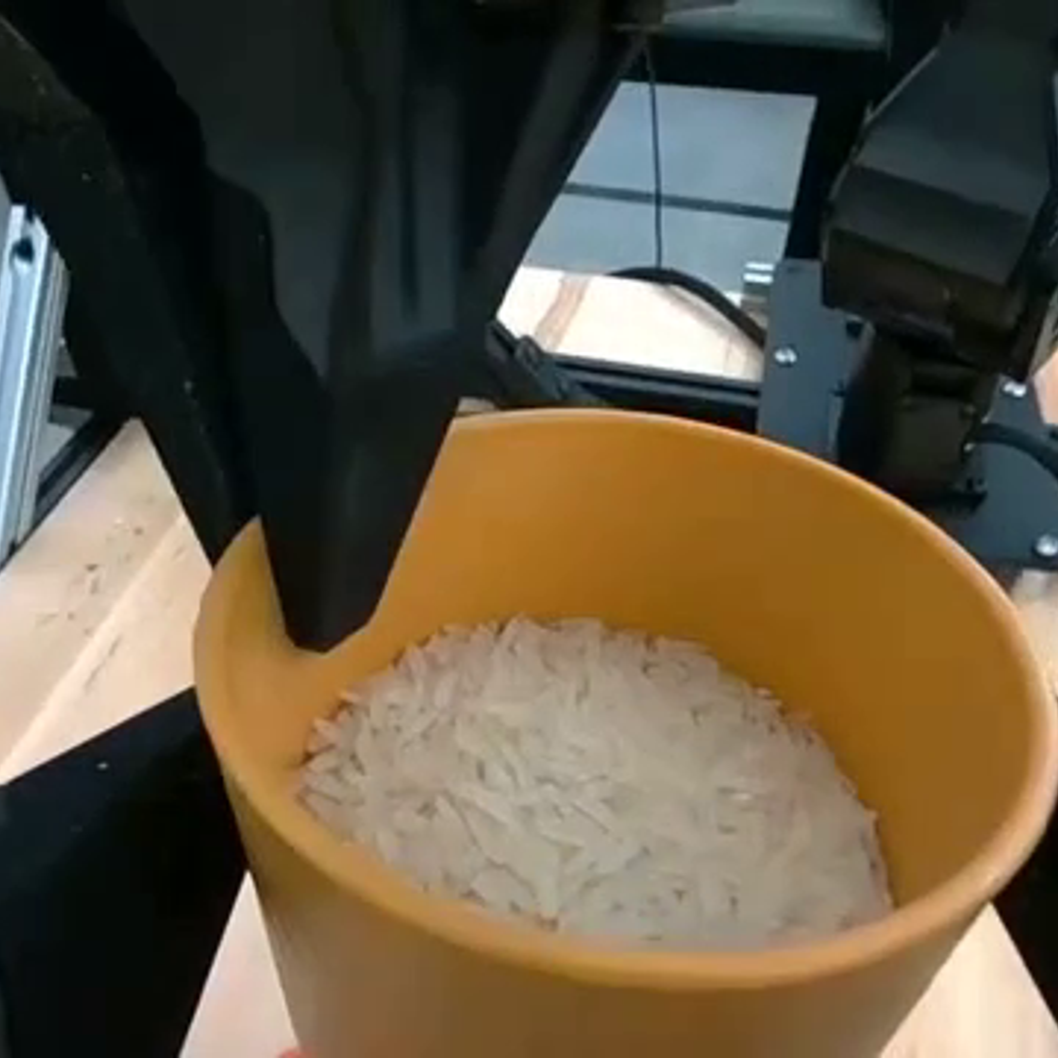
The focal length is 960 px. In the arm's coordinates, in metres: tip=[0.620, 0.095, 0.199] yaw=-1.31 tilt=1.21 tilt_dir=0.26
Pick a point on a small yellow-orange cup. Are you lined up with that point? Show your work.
Small yellow-orange cup: pixel (615, 768)
Spot straight below the gripper: (616, 730)
Error right in the image ≈ 0.000 m
Error up in the image ≈ -0.005 m
Image right, in the arm's axes = (cos(yaw), sin(yaw)) = (cos(-1.31), sin(-1.31)) = (0.258, -0.966)
Image up, in the arm's axes = (-sin(yaw), cos(yaw)) = (0.966, 0.258)
Move = error right × image right + error up × image up = 0.000 × (0.258, -0.966) + (-0.005) × (0.966, 0.258) = (-0.005, -0.001) m
New position = tip + move = (0.620, 0.095) + (-0.005, -0.001) = (0.615, 0.094) m
Distance to move = √((-0.005)² + (-0.001)²) = 0.005 m
Lined up (within 0.02 m)? 0.005 < 0.02, so yes
